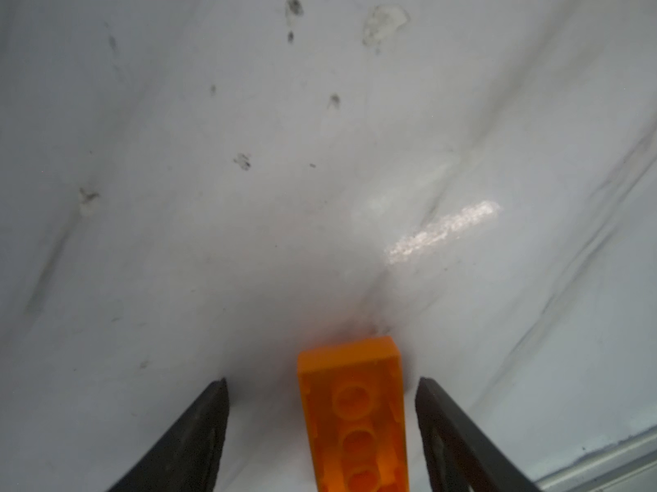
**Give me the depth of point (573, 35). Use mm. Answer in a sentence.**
Point (573, 35) is at a depth of 78 mm.

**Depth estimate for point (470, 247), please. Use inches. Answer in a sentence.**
Point (470, 247) has a depth from the camera of 3.6 in.

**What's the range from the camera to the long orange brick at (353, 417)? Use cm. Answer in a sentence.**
In this image, the depth of the long orange brick at (353, 417) is roughly 8.4 cm.

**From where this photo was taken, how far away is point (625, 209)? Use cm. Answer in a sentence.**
The depth of point (625, 209) is 9.5 cm.

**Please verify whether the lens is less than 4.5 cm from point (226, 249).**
nope

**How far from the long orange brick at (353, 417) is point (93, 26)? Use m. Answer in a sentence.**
The long orange brick at (353, 417) lies at a distance from point (93, 26) of about 0.120 m.

